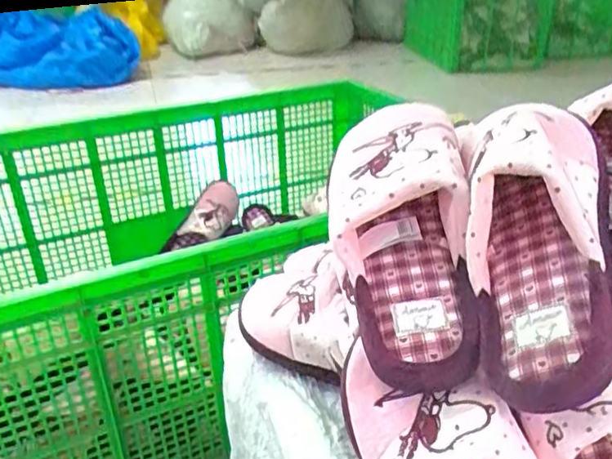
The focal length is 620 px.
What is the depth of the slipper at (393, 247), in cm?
42.1
